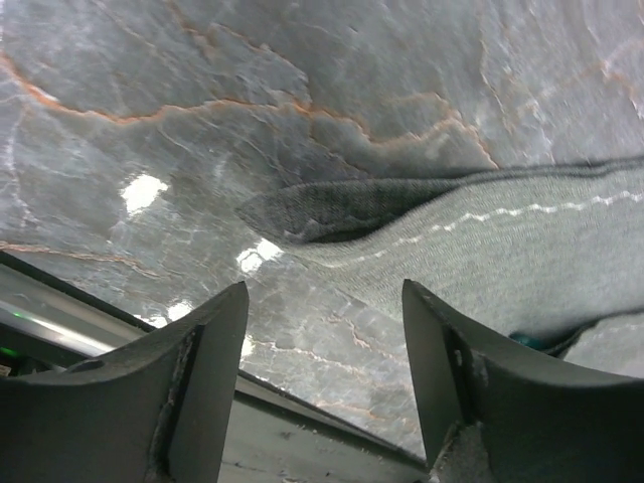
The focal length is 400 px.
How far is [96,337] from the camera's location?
0.186m

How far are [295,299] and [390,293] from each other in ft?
0.168

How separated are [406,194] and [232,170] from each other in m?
0.079

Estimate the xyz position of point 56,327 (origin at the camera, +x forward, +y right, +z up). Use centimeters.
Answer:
(17.6, -12.2, -3.8)

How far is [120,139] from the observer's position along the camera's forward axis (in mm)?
133

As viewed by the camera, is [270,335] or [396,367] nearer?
[270,335]

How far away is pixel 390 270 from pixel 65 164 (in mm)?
143

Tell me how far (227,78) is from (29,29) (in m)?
0.054

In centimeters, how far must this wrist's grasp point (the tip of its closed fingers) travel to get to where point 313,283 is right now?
5.9

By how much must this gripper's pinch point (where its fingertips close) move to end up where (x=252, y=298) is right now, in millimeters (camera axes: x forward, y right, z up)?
(52, -37, -10)

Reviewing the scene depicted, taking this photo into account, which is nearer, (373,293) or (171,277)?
(171,277)

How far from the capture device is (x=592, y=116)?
19.0 centimetres

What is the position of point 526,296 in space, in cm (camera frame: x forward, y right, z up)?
(28.4, 14.4, -3.9)

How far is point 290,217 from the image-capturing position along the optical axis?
0.165m

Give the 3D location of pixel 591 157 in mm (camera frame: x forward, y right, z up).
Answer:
(210, 142, 46)

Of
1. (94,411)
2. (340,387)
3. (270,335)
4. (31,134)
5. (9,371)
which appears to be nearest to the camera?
(94,411)

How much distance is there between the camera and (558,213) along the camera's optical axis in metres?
0.230

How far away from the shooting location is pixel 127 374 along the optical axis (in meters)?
0.067

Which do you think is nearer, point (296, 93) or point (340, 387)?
point (296, 93)

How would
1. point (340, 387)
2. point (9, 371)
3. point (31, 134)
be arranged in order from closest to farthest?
point (31, 134) → point (9, 371) → point (340, 387)

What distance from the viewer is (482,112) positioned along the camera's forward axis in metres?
0.169

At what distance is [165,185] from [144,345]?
0.255 ft

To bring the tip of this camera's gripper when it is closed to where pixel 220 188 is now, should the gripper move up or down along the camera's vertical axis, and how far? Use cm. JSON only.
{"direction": "up", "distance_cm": 4.0}

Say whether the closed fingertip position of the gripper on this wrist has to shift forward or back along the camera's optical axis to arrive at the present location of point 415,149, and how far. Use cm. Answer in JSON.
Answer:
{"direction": "forward", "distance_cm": 2.2}

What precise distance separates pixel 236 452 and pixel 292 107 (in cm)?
27.4

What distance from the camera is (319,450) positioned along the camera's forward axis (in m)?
0.353

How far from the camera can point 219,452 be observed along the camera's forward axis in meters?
0.114
